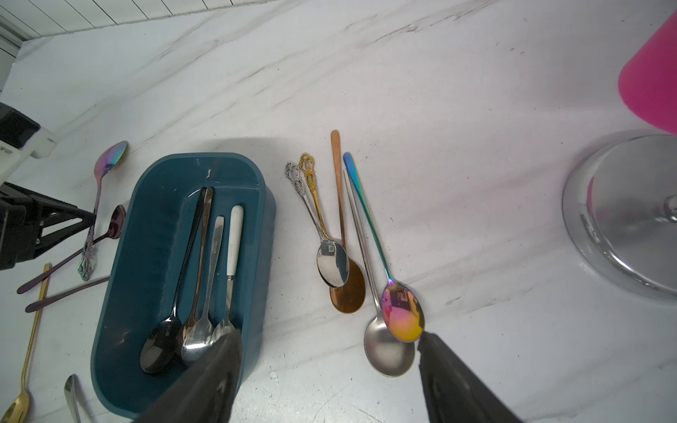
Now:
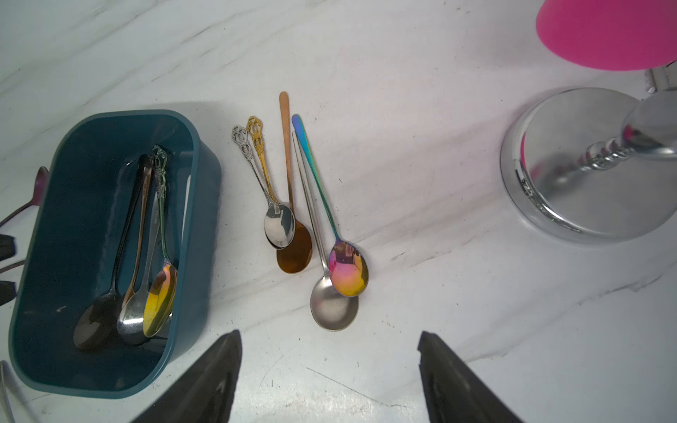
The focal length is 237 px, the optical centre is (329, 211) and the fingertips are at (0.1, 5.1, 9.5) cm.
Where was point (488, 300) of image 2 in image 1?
[552, 354]
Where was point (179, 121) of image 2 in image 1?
[243, 162]
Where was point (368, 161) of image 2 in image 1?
[420, 201]
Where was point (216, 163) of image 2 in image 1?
[272, 199]
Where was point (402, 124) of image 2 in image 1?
[455, 165]
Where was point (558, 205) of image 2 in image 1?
[627, 255]
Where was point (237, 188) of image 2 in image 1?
[290, 223]
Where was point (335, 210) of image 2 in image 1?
[387, 249]
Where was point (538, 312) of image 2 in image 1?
[611, 373]
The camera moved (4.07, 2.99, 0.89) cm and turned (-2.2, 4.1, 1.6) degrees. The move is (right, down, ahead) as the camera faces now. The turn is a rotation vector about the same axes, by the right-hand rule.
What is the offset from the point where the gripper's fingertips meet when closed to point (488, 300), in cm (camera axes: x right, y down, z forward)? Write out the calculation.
In image 1: (552, 354)
Lens distortion: small
Without the rotation = (552, 354) rotated by (2.2, -4.1, -1.6) degrees = (521, 328)
Shift in x = 521 - 488 = 33 px
Pixels from centre = 521 - 329 = 192 px
Depth = (focal length * move right - pixels from centre * move ahead) / shift = (237 * 4.07 - 192 * 0.89) / 33 = (964.59 - 170.88) / 33 = 793.71 / 33 = 24.1 cm
Right of the camera: about 16.2 cm
Down from the camera: about 8.4 cm
From the fingertips = (right, down, depth) - fingertips = (16.2, 8.4, 24.1) - (0.1, 5.1, 9.5) = (16.1, 3.3, 14.6) cm
Between the fingers? no
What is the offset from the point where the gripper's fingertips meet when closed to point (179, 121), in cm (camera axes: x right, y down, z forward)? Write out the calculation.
In image 1: (243, 162)
Lens distortion: small
Without the rotation = (243, 162) rotated by (2.2, -4.1, -1.6) degrees = (221, 154)
Shift in x = 221 - 179 = 42 px
Pixels from centre = 221 - 329 = -108 px
Depth = (focal length * move right - pixels from centre * move ahead) / shift = (237 * 4.07 - (-108) * 0.89) / 42 = (964.59 - (-96.12)) / 42 = 1060.71 / 42 = 25.3 cm
Right of the camera: about -16.0 cm
Down from the camera: about -8.9 cm
From the fingertips = (right, down, depth) - fingertips = (-16.0, -8.9, 25.3) - (0.1, 5.1, 9.5) = (-16.1, -14.0, 15.8) cm
Between the fingers? no
